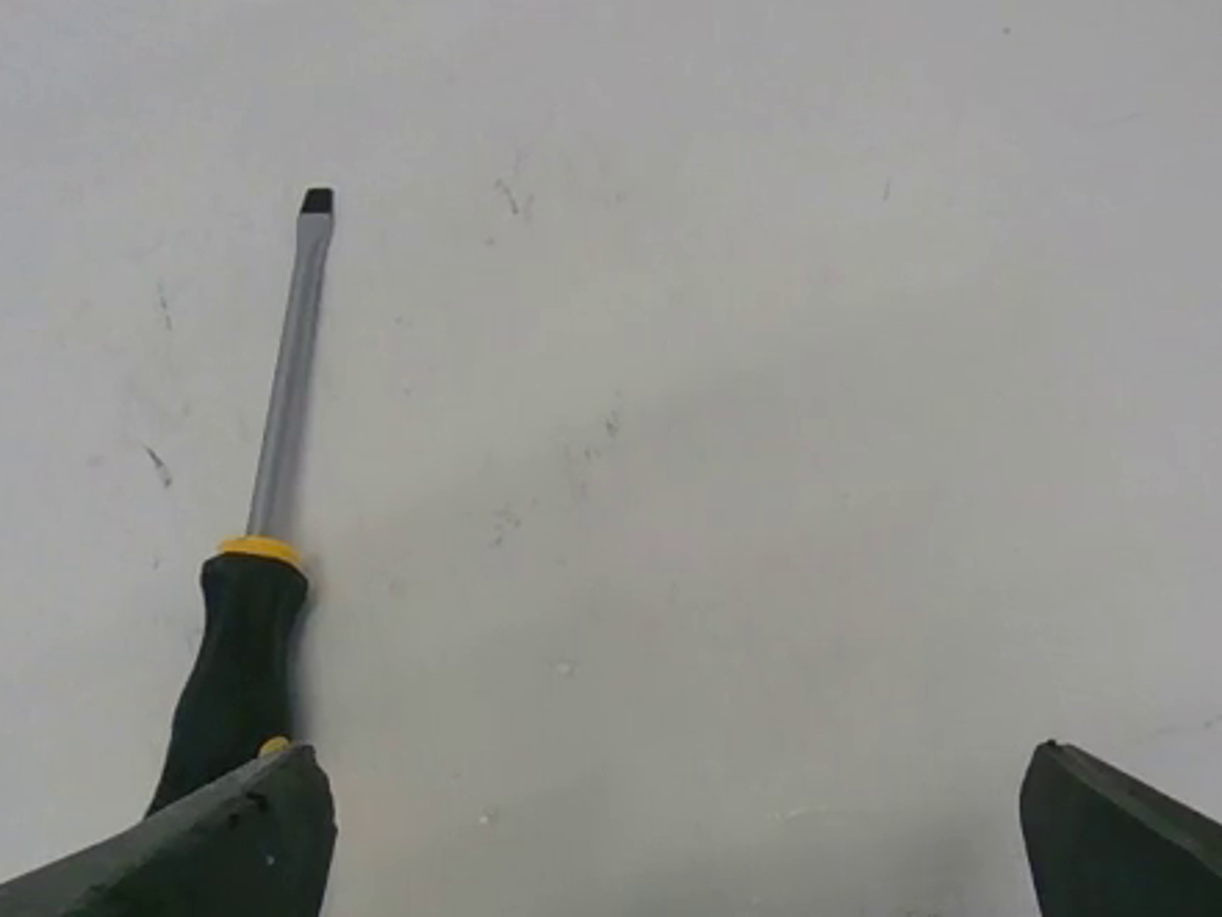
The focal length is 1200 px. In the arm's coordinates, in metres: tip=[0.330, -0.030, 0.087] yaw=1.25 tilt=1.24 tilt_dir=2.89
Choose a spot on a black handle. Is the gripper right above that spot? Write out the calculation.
Black handle: at (236, 716)
Where the gripper would land: (764, 862)
Offset right in the picture ≈ -0.098 m
Offset up in the picture ≈ 0.029 m
Picture right, in the arm's axes = (cos(yaw), sin(yaw)) = (cos(1.25), sin(1.25)) = (0.315, 0.949)
Picture up, in the arm's axes = (-sin(yaw), cos(yaw)) = (-0.949, 0.315)
Move = offset right · picture right + offset up · picture up = -0.098 · (0.315, 0.949) + 0.029 · (-0.949, 0.315) = (-0.058, -0.084) m
New position = tip + move = (0.330, -0.030) + (-0.058, -0.084) = (0.272, -0.114) m
Distance to move = √((-0.058)² + (-0.084)²) = 0.102 m
Lined up (within 0.02 m)? 0.102 ≥ 0.02, so no
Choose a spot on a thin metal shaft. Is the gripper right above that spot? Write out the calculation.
Thin metal shaft: at (295, 369)
Where the gripper would land: (764, 862)
Offset right in the picture ≈ -0.104 m
Offset up in the picture ≈ 0.114 m
Picture right, in the arm's axes = (cos(yaw), sin(yaw)) = (cos(1.25), sin(1.25)) = (0.315, 0.949)
Picture up, in the arm's axes = (-sin(yaw), cos(yaw)) = (-0.949, 0.315)
Move = offset right · picture right + offset up · picture up = -0.104 · (0.315, 0.949) + 0.114 · (-0.949, 0.315) = (-0.141, -0.063) m
New position = tip + move = (0.330, -0.030) + (-0.141, -0.063) = (0.189, -0.093) m
Distance to move = √((-0.141)² + (-0.063)²) = 0.154 m
Lined up (within 0.02 m)? 0.154 ≥ 0.02, so no
